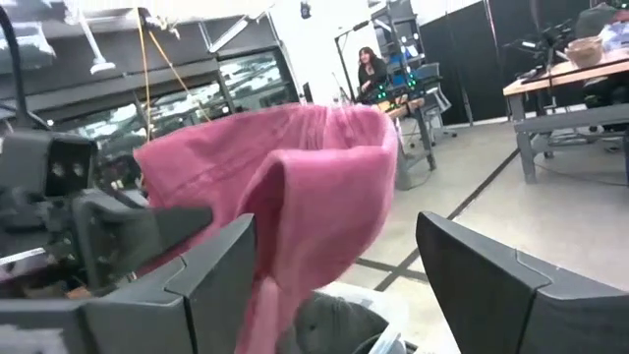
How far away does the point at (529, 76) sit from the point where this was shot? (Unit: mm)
About 2572 mm.

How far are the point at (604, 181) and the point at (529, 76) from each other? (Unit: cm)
About 97 cm.

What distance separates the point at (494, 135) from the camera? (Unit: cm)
About 426 cm.

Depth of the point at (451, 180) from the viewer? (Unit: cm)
About 332 cm.

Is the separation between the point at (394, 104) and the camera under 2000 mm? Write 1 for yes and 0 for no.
0

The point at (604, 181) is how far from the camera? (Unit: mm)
About 2341 mm.

